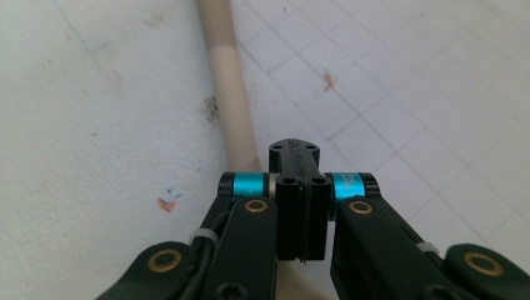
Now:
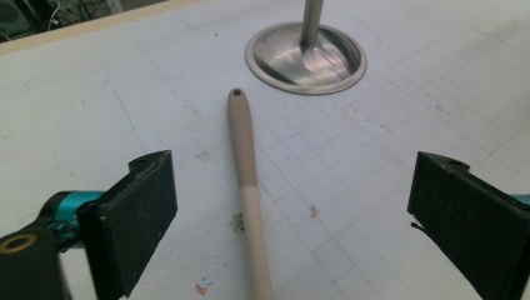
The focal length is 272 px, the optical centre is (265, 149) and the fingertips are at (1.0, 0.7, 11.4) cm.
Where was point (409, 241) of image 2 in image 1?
[481, 110]
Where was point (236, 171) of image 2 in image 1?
[204, 34]
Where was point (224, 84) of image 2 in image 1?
out of view
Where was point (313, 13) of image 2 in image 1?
out of view
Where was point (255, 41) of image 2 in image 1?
out of view
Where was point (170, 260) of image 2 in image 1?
[119, 169]
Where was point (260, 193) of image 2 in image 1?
[244, 62]
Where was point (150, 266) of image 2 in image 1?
[92, 180]
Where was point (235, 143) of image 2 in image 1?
out of view
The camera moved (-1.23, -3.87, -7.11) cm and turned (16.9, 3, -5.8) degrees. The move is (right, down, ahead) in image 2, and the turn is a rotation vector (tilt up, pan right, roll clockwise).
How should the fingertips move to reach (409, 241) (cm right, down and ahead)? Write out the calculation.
In image 1: (481, 110)
Lens distortion: small
With the camera's turn undone = (481, 110) rotated by (-16.9, -3, 5.8) degrees = (460, 212)
Parallax in x = 460 - 409 = 51 px
Pixels from centre = 460 - 265 = 195 px
Depth = (focal length · move right - pixels from centre · move ahead) / parallax = (272 · (-1.23) - 195 · (-7.11)) / 51 = (-334.56 - (-1386.45)) / 51 = 1051.89 / 51 = 20.6 cm
Right of the camera = (x - centre x) · depth / focal length = (409 - 265) · 20.6 / 272 = 10.9 cm
Down from the camera = (y - centre y) · depth / focal length = (241 - 149) · 20.6 / 272 = 7.0 cm
From the fingertips = (right, down, depth) - fingertips = (10.9, 7.0, 20.6) - (1.0, 0.7, 11.4) = (9.9, 6.3, 9.2) cm
If I closed now, would that point be between the fingertips? no
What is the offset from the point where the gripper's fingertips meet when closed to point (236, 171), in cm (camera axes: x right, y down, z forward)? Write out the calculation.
In image 1: (204, 34)
Lens distortion: small
With the camera's turn undone = (204, 34) rotated by (-16.9, -3, 5.8) degrees = (201, 114)
Parallax in y = 114 - 171 = -57 px
Pixels from centre = 114 - 149 = -35 px
Depth = (focal length · move down - pixels from centre · move ahead) / parallax = (272 · (-3.87) - (-35) · (-7.11)) / (-57) = (-1052.64 - 248.85) / (-57) = -1301.49 / (-57) = 22.8 cm
Right of the camera = (x - centre x) · depth / focal length = (236 - 265) · 22.8 / 272 = -2.4 cm
Down from the camera = (y - centre y) · depth / focal length = (171 - 149) · 22.8 / 272 = 1.8 cm
From the fingertips = (right, down, depth) - fingertips = (-2.4, 1.8, 22.8) - (1.0, 0.7, 11.4) = (-3.4, 1.1, 11.4) cm
If I closed now, would that point be between the fingertips? no
